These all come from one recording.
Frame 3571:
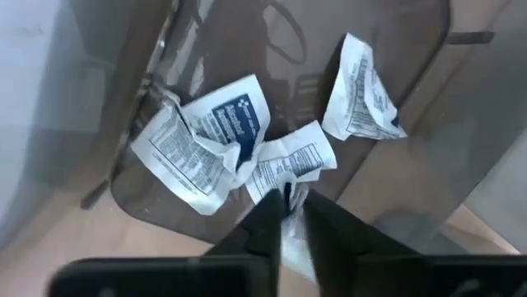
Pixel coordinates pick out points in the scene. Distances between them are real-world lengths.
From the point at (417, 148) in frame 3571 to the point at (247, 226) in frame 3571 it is 12.5 cm.
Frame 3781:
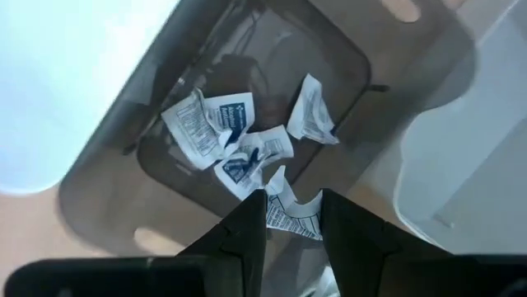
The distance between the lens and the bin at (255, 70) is 19.8 cm.
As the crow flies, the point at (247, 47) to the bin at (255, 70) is 1.7 cm.
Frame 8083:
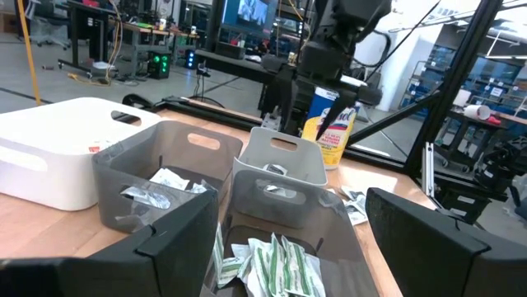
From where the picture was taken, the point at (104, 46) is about 374.3 cm away.
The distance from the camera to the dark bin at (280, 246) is 33.9 cm.
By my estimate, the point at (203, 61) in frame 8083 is 133.0 cm from the camera.
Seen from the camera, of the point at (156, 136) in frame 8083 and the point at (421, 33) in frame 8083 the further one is the point at (421, 33) in frame 8083.
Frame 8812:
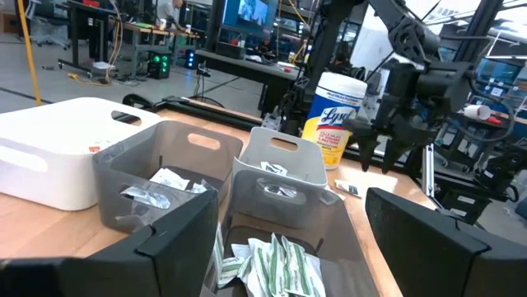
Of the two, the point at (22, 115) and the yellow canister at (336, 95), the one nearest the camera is the point at (22, 115).
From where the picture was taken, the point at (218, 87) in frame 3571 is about 12.7 cm away.
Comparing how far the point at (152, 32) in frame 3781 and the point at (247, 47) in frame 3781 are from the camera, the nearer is the point at (152, 32) in frame 3781.
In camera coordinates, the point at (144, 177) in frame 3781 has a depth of 20.5 cm.
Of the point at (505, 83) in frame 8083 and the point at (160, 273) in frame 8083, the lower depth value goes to the point at (160, 273) in frame 8083.
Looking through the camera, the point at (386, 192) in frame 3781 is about 16.6 cm away.
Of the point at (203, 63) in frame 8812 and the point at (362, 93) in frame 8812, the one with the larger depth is the point at (203, 63) in frame 8812.
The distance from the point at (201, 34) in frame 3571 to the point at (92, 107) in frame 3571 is 5.8 cm.
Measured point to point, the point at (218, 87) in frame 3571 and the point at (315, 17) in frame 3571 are 5.4 cm apart.
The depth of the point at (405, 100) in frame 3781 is 19.5 cm.
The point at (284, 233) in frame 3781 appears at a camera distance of 23.8 cm.
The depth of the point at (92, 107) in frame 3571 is 11.6 cm.
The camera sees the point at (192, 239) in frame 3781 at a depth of 22.6 cm.
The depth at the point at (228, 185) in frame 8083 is 40.4 cm.
